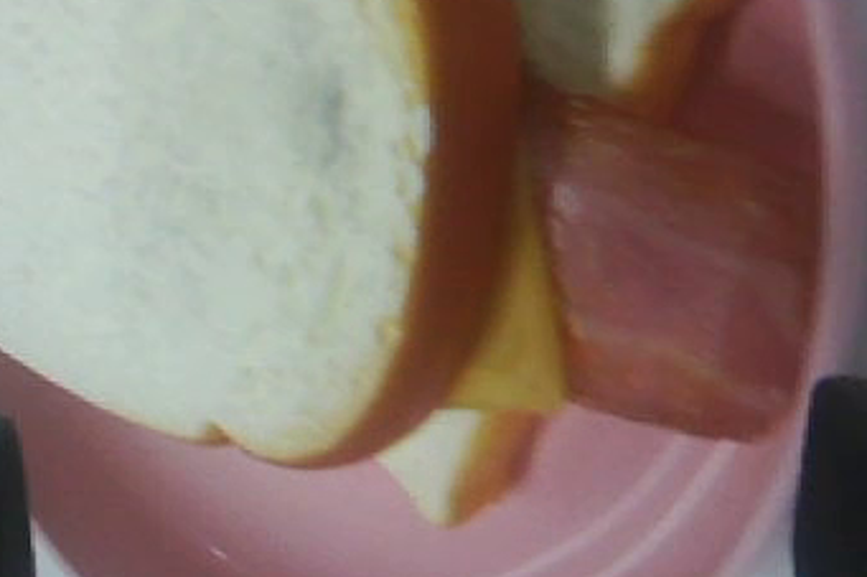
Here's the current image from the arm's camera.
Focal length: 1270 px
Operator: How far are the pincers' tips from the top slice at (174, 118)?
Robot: Looks like 8.5 cm.
